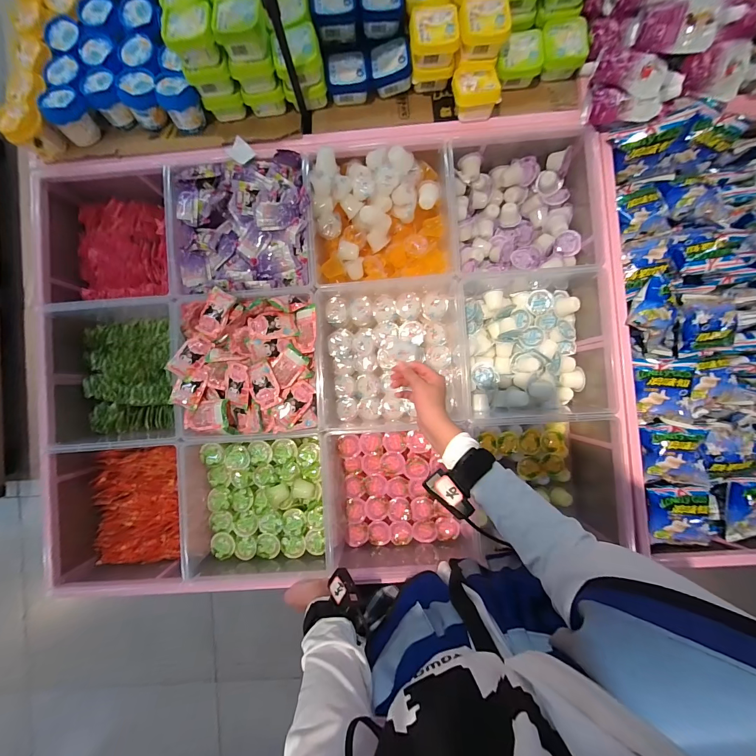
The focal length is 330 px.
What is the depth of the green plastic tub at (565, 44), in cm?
56.9
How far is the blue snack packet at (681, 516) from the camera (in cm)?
57.4
